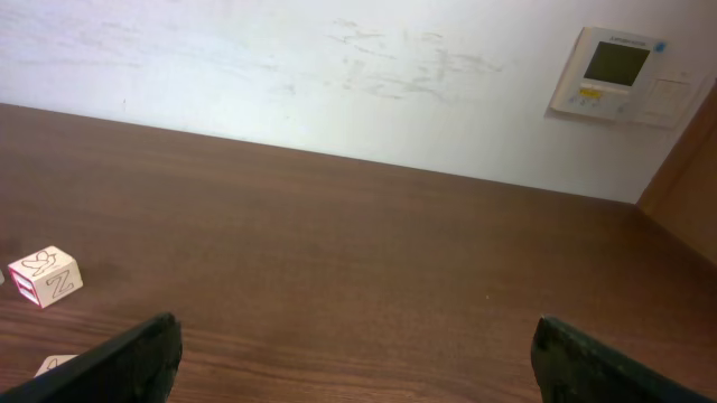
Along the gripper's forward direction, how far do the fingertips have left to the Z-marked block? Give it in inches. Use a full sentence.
The approach-axis offset between the TCP and the Z-marked block is 5.8 inches.

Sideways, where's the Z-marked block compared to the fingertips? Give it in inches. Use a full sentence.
The off-center distance of the Z-marked block from the gripper centerline is 9.1 inches to the left.

